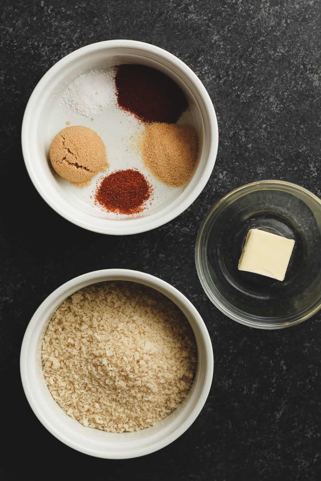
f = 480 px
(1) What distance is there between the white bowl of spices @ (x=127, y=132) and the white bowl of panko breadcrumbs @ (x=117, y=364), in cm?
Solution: As the crow flies, the white bowl of spices @ (x=127, y=132) to the white bowl of panko breadcrumbs @ (x=117, y=364) is 15.5 cm.
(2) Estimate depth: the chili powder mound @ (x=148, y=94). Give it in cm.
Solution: The chili powder mound @ (x=148, y=94) sits 32.7 cm from the camera.
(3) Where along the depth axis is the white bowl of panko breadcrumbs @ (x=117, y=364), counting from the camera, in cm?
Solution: Relative to the camera, the white bowl of panko breadcrumbs @ (x=117, y=364) sits at a depth of 30.2 cm.
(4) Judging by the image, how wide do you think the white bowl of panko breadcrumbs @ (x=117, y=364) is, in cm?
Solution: From the image, the width of the white bowl of panko breadcrumbs @ (x=117, y=364) is estimated at 12.6 cm.
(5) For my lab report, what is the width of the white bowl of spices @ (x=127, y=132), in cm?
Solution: For the white bowl of spices @ (x=127, y=132), the width is 13.1 cm.
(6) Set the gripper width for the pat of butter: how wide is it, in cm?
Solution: The breadth of the pat of butter is about 3.0 cm.
